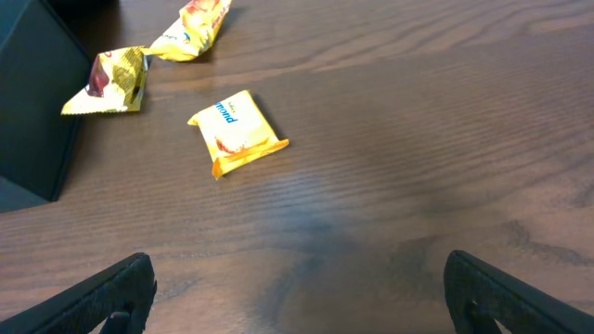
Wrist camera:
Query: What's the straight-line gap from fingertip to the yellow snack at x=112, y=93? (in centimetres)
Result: 24.9 cm
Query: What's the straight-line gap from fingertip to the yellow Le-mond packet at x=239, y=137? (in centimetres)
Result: 15.0 cm
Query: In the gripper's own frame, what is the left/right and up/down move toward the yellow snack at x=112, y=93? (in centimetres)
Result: left by 15.9 cm, up by 2.1 cm
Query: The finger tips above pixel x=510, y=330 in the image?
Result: yes
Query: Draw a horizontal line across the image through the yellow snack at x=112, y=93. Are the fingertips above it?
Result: no
